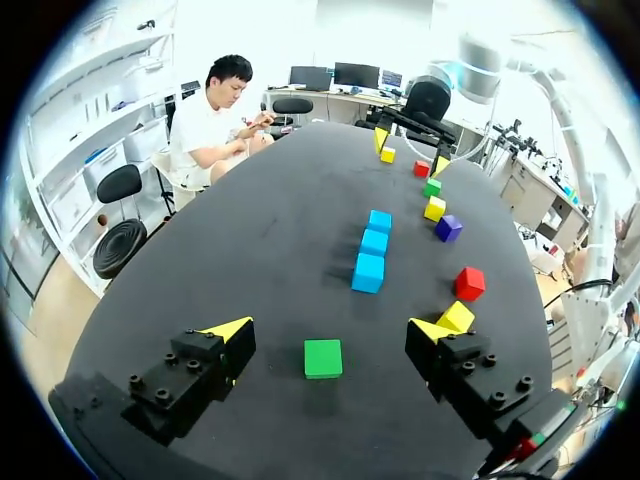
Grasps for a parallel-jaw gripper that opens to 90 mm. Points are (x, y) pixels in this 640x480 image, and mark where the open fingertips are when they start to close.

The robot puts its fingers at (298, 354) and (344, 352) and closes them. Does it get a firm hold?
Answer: Yes

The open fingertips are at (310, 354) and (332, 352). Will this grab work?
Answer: No

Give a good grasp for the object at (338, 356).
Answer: [[293, 363], [350, 360]]

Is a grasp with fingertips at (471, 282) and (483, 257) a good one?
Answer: No

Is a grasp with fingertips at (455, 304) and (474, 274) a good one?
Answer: Yes

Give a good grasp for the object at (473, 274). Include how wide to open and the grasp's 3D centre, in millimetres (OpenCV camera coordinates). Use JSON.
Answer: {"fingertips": [[451, 268], [481, 307]], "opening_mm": 72, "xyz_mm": [184, 59, 237]}

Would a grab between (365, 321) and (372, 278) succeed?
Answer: No

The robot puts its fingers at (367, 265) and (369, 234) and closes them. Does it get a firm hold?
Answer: No

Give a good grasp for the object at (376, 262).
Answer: [[343, 273], [387, 281]]

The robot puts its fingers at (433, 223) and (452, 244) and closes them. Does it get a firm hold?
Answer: Yes

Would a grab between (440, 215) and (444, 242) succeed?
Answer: No

